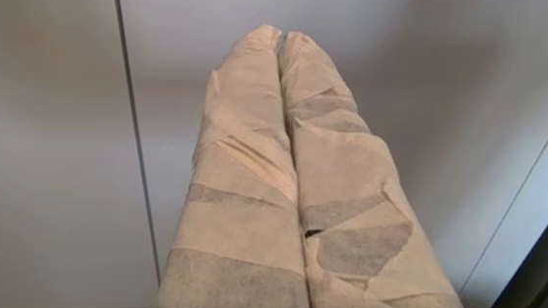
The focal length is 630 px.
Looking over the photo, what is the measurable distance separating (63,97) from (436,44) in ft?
1.18

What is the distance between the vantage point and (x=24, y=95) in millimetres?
591

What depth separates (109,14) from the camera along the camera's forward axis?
1.727 ft

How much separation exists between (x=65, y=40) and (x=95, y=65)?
0.129 feet

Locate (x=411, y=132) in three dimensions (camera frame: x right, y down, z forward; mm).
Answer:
(144, -25, 700)

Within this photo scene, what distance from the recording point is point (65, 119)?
624 millimetres

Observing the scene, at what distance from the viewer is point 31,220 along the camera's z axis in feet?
2.50

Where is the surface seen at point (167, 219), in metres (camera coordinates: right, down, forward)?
(-0.135, 0.080, 0.792)

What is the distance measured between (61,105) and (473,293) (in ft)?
2.32

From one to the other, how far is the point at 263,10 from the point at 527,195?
460mm

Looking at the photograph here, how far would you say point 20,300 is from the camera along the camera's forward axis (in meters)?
0.93

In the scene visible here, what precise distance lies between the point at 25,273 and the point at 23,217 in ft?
0.48

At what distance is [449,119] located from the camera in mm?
690

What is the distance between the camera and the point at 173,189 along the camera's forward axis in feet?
2.44

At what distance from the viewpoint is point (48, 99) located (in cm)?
60.0

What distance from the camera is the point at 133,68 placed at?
22.85 inches

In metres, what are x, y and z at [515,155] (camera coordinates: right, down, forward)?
(0.271, 0.000, 0.753)

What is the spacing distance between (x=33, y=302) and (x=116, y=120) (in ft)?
1.45
